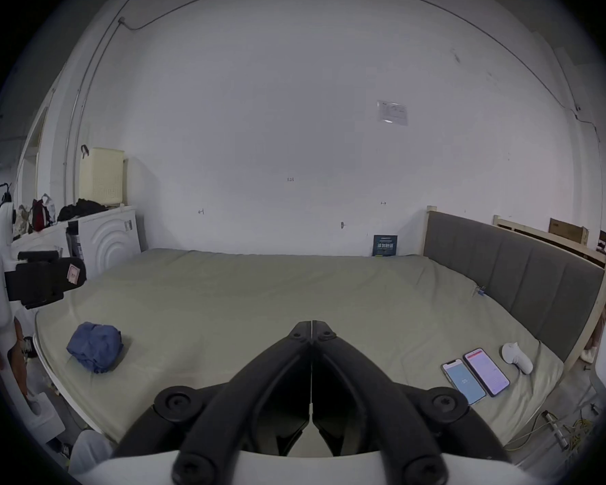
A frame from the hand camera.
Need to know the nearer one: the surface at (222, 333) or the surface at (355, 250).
The surface at (222, 333) is closer to the camera.

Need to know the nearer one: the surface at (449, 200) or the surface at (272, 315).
The surface at (272, 315) is closer to the camera.

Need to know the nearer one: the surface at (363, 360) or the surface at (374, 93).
The surface at (363, 360) is closer to the camera.

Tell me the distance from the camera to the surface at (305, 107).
Roughly 105.5 cm from the viewpoint.

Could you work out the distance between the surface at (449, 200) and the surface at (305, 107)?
About 121.6 cm apart.

